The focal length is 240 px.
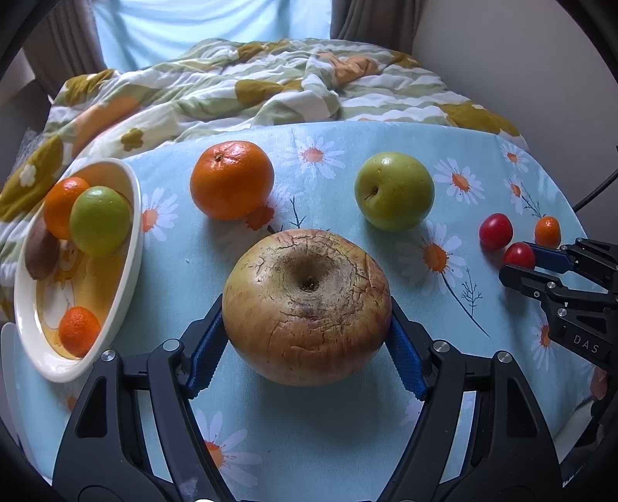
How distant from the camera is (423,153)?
212mm

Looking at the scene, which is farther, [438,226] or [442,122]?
[442,122]

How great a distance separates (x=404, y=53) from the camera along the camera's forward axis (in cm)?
80.4

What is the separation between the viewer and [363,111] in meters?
0.541

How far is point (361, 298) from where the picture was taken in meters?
0.081

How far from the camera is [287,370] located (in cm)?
7.2

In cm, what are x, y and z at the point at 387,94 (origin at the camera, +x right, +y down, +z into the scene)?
(25.2, -44.7, 62.2)

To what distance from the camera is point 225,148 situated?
0.467 feet

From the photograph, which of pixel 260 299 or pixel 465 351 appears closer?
pixel 260 299

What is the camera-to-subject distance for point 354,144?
0.211 metres

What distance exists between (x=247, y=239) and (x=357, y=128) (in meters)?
0.161

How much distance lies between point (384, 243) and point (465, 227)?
8.1cm

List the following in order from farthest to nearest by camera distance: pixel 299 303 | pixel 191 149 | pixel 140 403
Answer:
pixel 191 149
pixel 140 403
pixel 299 303

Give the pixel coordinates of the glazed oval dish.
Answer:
(128,248)

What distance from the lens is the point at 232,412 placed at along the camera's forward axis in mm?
107

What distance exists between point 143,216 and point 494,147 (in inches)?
16.49

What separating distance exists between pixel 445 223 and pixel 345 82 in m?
0.656

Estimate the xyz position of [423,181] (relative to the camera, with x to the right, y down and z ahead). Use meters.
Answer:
(0.073, -0.034, 0.133)
